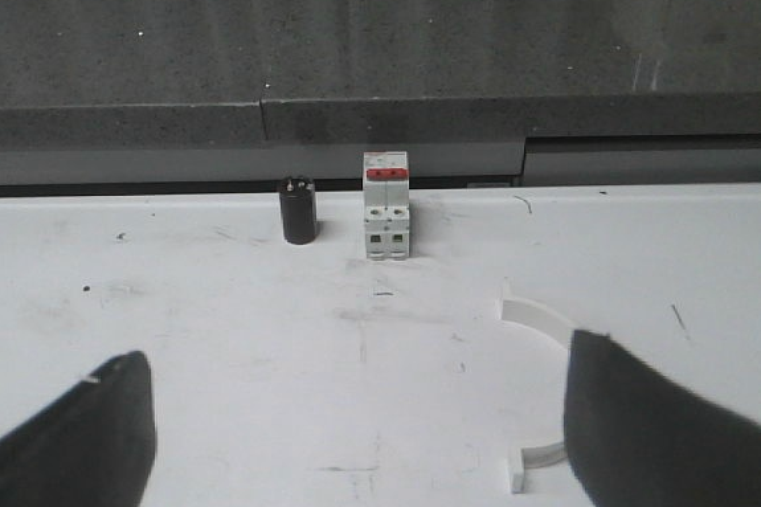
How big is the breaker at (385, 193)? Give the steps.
Actual span ≈ 8.3 cm
Opposite edges: (384, 152), (388, 256)
Span in pixels = sqrt((388 - 384)^2 + (256 - 152)^2) = 104 px
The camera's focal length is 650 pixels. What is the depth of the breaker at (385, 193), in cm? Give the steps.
Depth = focal length * actual span / span in pixels = 650 * 8.3 / 104 = 51.9 cm
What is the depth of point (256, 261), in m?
0.53
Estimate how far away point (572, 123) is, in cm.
54.0
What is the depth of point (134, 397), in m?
0.11
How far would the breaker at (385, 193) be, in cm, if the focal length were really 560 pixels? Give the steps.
Depth = focal length * actual span / span in pixels = 560 * 8.3 / 104 = 44.7 cm
